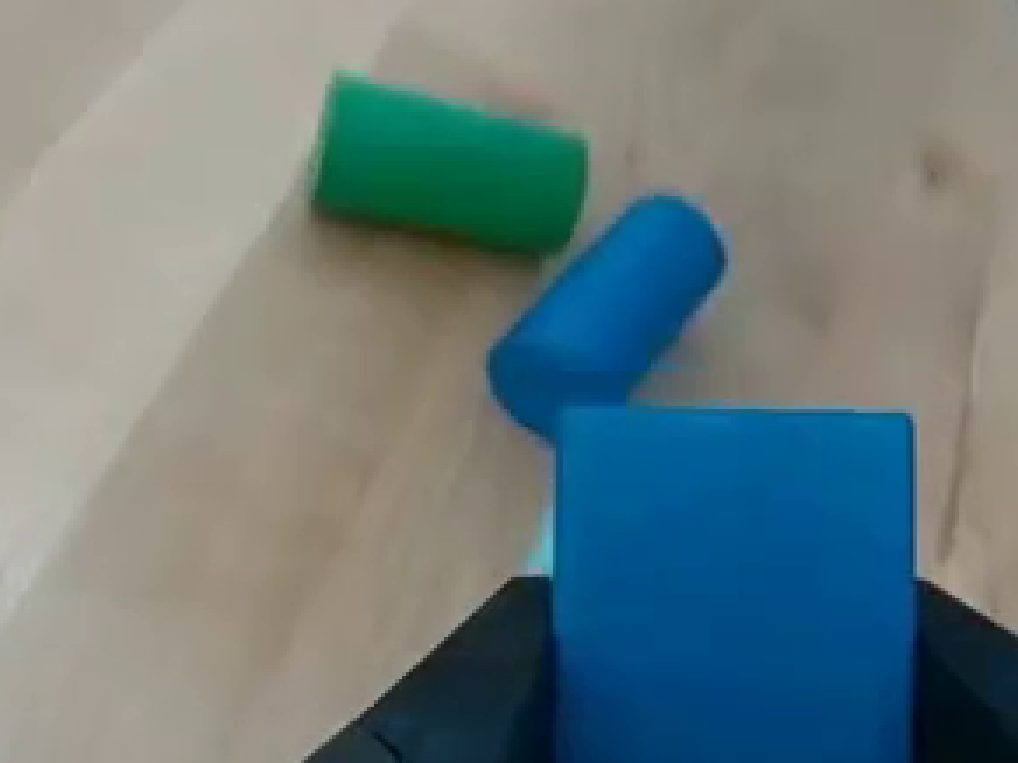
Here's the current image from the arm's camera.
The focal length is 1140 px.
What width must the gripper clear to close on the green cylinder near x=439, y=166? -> 2.9 cm.
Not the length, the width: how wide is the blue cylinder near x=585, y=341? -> 2.9 cm.
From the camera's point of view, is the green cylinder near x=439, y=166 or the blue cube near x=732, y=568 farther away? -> The green cylinder.
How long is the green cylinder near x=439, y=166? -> 6.1 cm.
